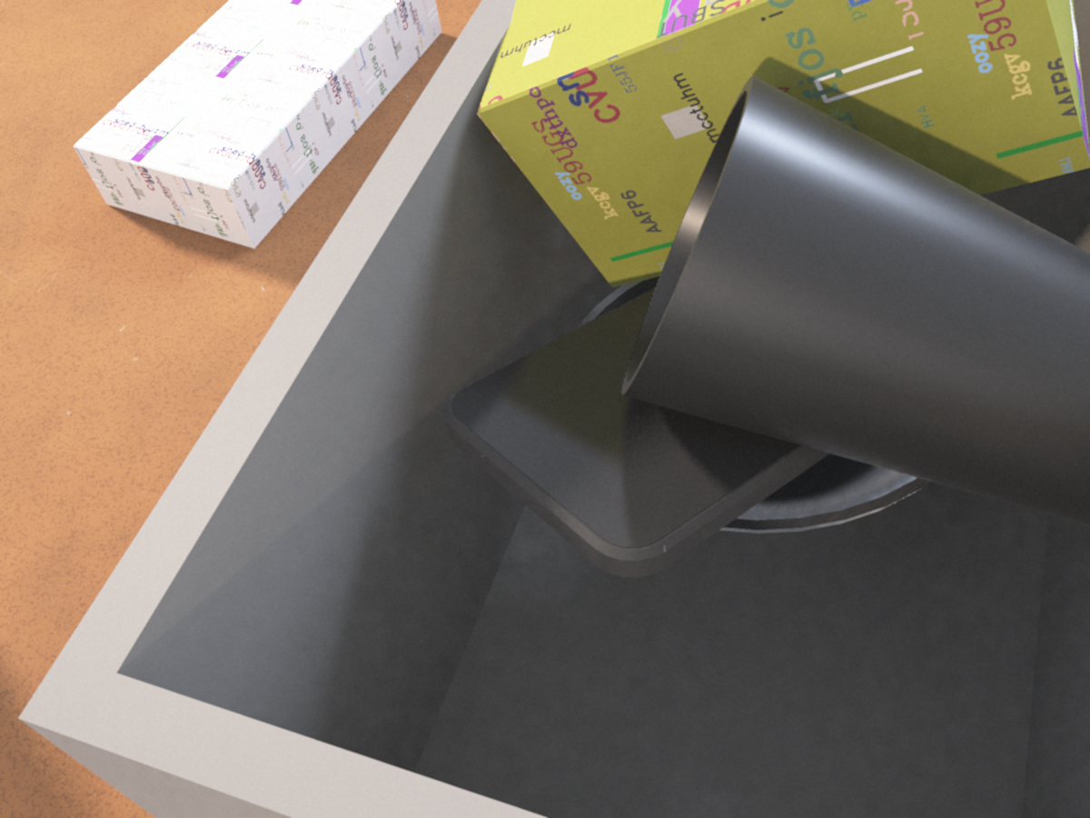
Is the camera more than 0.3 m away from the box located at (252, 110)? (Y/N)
Y.

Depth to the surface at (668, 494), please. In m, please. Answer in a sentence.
It's about 0.221 m away.

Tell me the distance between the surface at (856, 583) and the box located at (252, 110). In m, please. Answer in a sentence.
The distance is about 0.343 m.

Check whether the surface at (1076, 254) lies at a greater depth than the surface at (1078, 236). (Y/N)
N.

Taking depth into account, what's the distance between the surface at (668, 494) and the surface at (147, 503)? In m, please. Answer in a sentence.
It comes to 0.261 m.

